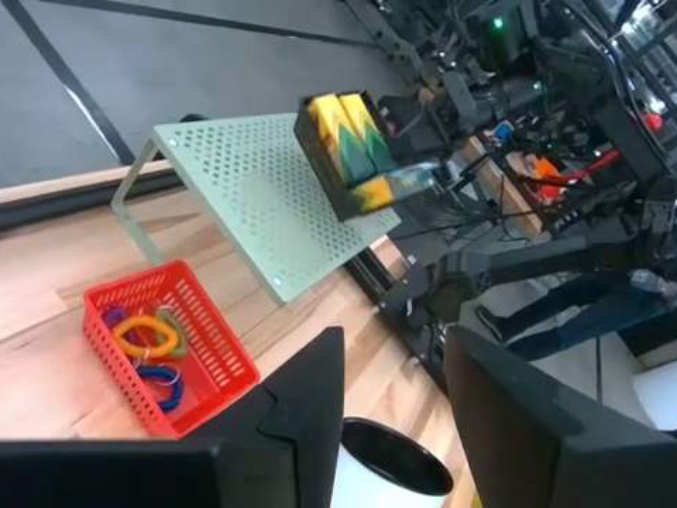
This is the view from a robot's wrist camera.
| the surface at (306, 89) distance from viewpoint (cm) | 309.0 |
| camera-to-surface at (155, 304) distance (cm) | 49.9 |
| the surface at (212, 371) range from camera (cm) | 49.9 |
